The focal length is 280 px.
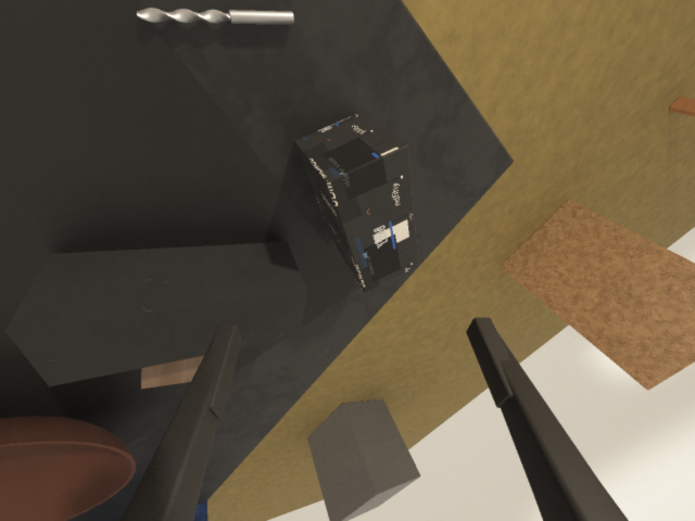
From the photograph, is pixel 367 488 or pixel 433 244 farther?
pixel 367 488

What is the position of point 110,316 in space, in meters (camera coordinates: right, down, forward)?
(-0.110, 0.026, 0.130)

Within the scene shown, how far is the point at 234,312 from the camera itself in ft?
0.519

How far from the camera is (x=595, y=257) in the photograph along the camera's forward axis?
1.501 metres

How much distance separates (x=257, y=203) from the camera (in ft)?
0.589

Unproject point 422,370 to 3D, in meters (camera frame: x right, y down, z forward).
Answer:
(0.682, 0.995, 2.536)

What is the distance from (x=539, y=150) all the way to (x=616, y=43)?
41.9 cm

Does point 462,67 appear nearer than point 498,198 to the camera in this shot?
Yes

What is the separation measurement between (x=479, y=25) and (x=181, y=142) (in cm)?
106.5

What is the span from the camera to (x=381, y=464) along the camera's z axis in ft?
6.703

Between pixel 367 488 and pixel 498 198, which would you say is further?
pixel 367 488

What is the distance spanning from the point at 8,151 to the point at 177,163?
6.3 cm

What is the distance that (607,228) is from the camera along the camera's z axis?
149.7 centimetres

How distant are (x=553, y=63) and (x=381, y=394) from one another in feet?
8.085

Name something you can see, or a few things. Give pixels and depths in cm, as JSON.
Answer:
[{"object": "bowl", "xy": [58, 468], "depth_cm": 25.7}, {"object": "block", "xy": [153, 306], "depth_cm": 13.9}]

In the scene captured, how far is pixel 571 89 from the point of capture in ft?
3.741

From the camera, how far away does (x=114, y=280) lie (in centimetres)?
14.7

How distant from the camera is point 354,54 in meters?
0.150
